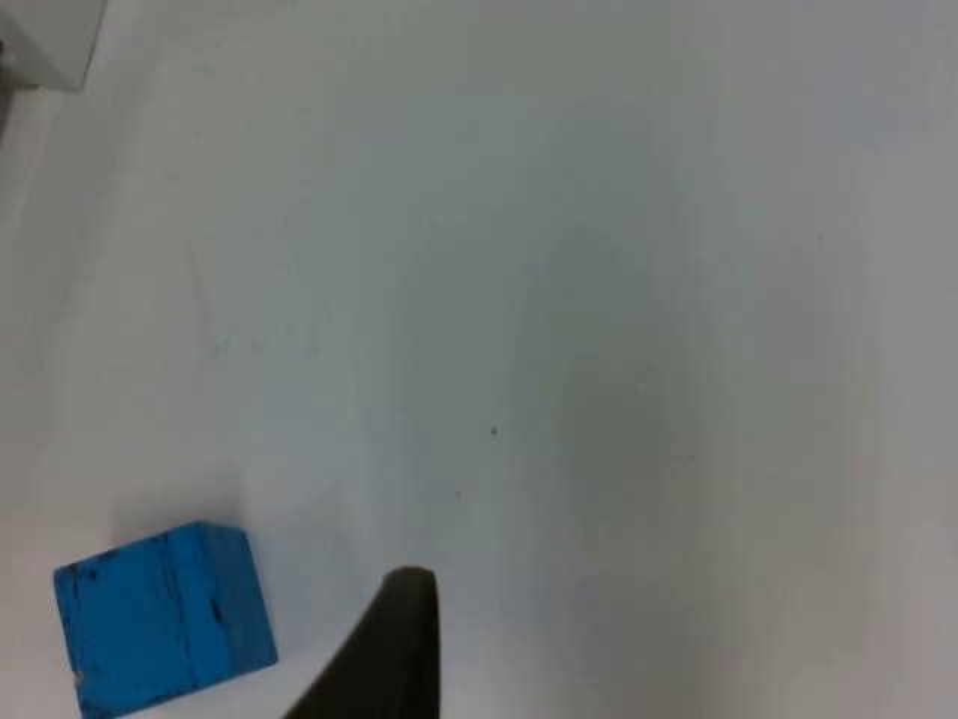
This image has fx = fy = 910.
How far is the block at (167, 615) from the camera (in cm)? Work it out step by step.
True size ≈ 6.6 cm
Opposite edges: (67, 649), (261, 584)
Apparent size = √((261 − 67)² + (649 − 584)²) = 205 px
Depth = focal length × true size / apparent size = 910 × 6.6 / 205 = 29.3 cm
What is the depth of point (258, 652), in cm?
30.6
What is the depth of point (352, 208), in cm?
36.7
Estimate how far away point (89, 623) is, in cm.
28.5
